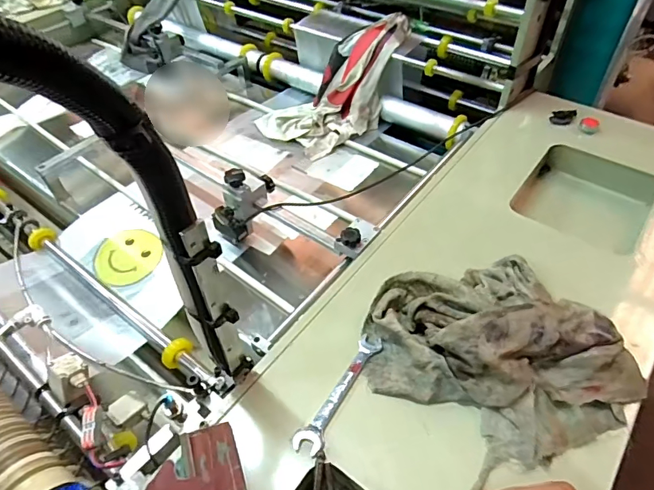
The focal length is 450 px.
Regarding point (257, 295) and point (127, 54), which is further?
point (127, 54)

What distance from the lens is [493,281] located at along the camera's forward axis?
0.499 m

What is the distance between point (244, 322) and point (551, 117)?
0.603 meters

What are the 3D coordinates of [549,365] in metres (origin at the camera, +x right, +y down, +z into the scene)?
(0.229, 0.125, 0.468)

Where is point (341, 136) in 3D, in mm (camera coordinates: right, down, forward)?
(28, -214, 891)

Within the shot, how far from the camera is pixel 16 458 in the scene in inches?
18.56

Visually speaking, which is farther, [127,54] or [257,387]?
[127,54]

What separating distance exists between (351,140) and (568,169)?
0.393 meters

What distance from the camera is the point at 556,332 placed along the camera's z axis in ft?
1.500

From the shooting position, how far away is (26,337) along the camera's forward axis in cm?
61.4

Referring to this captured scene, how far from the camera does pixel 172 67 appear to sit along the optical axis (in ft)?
3.487

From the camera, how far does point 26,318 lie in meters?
0.572

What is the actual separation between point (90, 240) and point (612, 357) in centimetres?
76.4

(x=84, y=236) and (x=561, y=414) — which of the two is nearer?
(x=561, y=414)

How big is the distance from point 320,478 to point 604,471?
0.845 ft

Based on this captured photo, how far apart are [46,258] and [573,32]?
1113 mm

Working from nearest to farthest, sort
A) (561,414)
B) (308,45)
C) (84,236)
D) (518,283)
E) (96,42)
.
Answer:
1. (561,414)
2. (518,283)
3. (84,236)
4. (308,45)
5. (96,42)

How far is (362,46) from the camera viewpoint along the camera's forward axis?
34.60 inches

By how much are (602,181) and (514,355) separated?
40.5cm

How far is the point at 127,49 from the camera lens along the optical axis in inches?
42.47

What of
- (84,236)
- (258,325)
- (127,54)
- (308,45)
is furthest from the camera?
(127,54)

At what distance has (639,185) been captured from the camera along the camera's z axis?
66.6 centimetres

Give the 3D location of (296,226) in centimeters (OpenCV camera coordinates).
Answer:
(-4.4, -2.7, 65.5)
